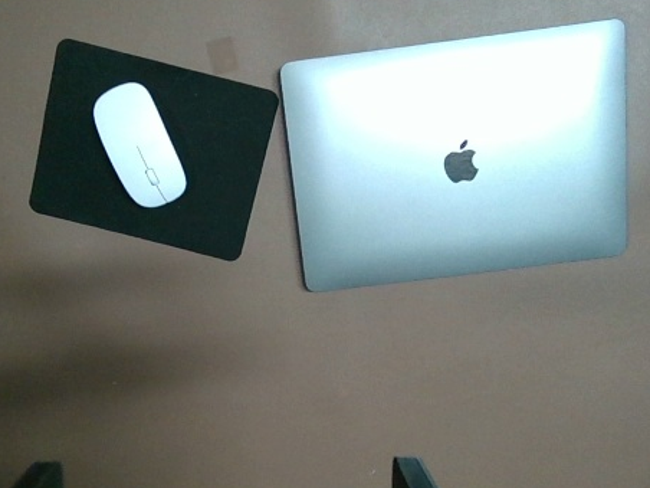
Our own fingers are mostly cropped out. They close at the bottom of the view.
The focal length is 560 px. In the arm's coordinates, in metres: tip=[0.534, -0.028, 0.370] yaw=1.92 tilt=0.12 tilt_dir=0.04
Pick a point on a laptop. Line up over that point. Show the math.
Laptop: pixel (470, 154)
Going straight down, the gripper lands at: (269, 246)
Gap right in the image ≈ 0.184 m
Gap up in the image ≈ 0.081 m
Image right, in the arm's axes = (cos(yaw), sin(yaw)) = (cos(1.92), sin(1.92)) = (-0.342, 0.940)
Image up, in the arm's axes = (-sin(yaw), cos(yaw)) = (-0.940, -0.342)
Move = gap right × image right + gap up × image up = 0.184 × (-0.342, 0.940) + 0.081 × (-0.940, -0.342) = (-0.139, 0.145) m
Target = tip + move = (0.534, -0.028) + (-0.139, 0.145) = (0.395, 0.117) m
Length of the move = √((-0.139)² + 0.145²) = 0.201 m
Lined up before moving (within 0.02 m)? 0.201 ≥ 0.02, so no
